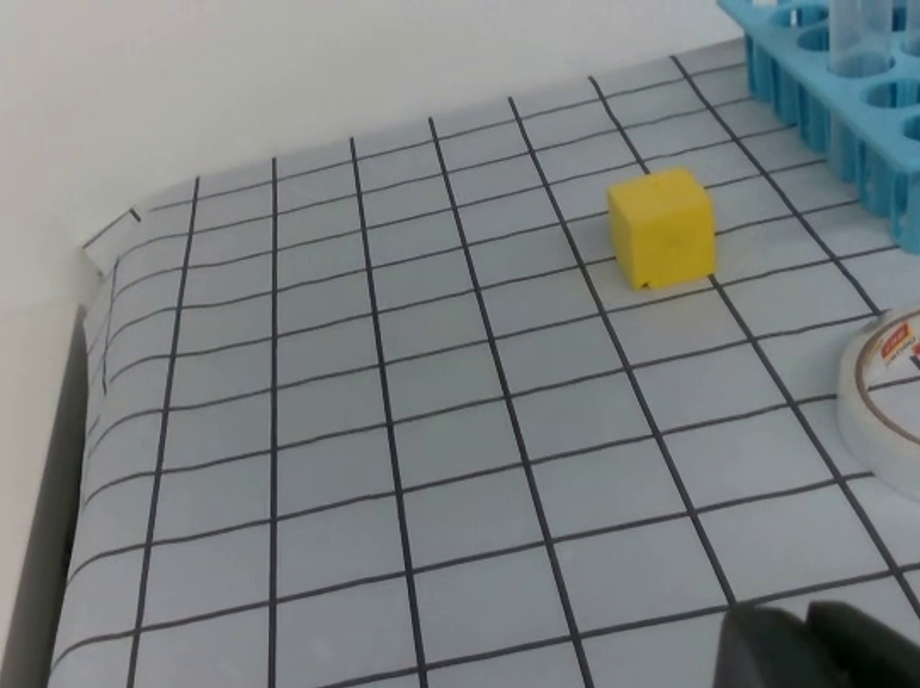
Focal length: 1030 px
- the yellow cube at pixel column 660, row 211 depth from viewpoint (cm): 44
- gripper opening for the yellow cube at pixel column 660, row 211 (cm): 5
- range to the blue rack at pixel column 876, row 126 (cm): 42
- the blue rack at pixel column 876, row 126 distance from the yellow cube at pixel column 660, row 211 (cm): 9
